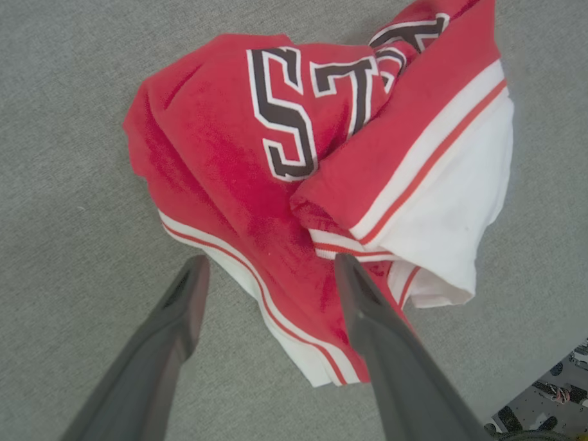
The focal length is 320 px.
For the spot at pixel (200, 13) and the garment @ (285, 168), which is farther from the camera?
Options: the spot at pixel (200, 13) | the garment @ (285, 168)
the spot at pixel (200, 13)

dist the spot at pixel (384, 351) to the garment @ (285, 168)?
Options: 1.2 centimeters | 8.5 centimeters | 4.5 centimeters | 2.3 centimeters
8.5 centimeters

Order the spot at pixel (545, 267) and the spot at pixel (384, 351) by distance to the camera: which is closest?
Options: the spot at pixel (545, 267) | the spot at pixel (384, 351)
the spot at pixel (384, 351)

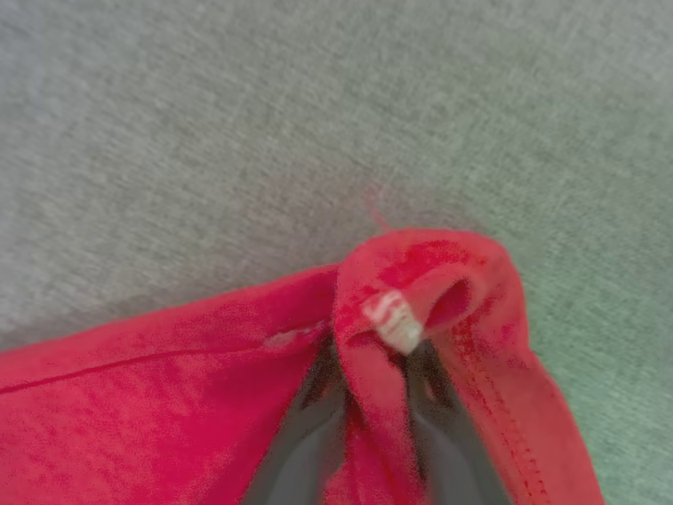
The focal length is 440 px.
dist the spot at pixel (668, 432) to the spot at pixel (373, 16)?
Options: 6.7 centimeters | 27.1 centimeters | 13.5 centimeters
13.5 centimeters

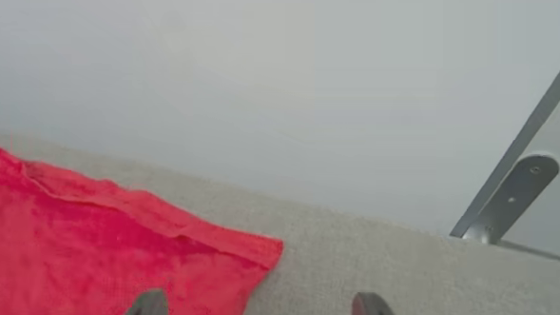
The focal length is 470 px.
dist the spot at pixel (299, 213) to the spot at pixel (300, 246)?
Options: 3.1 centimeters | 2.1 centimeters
3.1 centimeters

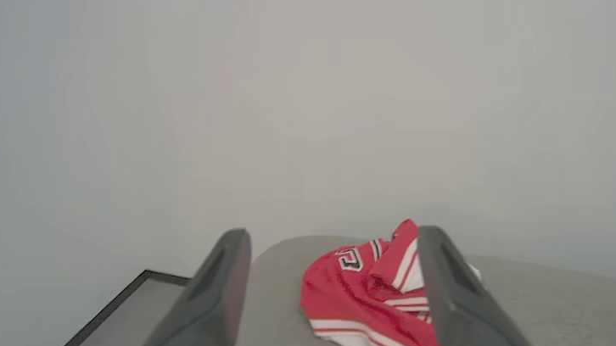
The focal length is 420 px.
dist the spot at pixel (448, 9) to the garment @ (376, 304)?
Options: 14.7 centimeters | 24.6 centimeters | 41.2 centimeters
41.2 centimeters

